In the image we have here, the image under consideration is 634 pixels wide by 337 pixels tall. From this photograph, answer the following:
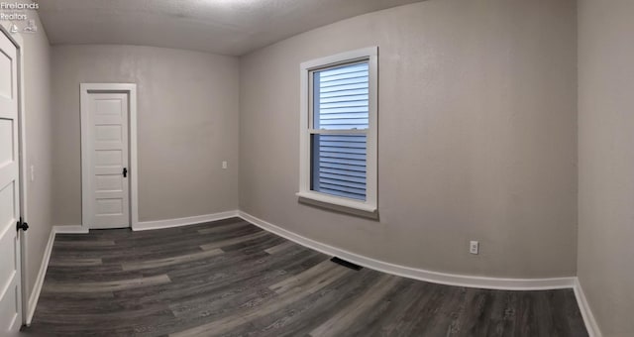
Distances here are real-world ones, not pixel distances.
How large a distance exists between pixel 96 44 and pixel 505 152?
4952 mm

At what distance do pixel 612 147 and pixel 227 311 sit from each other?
2.66 meters

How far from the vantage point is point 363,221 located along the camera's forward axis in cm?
354

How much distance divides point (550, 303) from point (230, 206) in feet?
14.1

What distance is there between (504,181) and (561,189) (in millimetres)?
395

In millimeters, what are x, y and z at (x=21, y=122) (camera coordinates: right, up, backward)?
(-1926, 300, -2295)

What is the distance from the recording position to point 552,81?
2.68 metres

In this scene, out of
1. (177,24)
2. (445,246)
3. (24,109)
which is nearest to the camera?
(24,109)

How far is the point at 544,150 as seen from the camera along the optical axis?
2711mm

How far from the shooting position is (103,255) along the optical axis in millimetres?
3814

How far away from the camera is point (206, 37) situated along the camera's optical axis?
432 centimetres

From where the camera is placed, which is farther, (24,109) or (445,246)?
(445,246)

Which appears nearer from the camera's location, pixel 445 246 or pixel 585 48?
pixel 585 48

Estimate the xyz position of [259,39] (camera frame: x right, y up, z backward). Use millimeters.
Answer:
(-724, 1615, -4402)

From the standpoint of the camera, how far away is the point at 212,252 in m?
3.93

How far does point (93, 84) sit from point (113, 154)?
94 cm

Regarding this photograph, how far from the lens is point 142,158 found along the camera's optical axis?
4848 mm

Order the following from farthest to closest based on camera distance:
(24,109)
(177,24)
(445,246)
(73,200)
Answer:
1. (73,200)
2. (177,24)
3. (445,246)
4. (24,109)

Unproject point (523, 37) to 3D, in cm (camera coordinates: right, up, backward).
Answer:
(160, 101, -272)

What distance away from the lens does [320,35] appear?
154 inches

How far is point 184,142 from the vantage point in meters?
5.11

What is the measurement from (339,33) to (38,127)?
3.02 metres

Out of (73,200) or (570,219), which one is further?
(73,200)
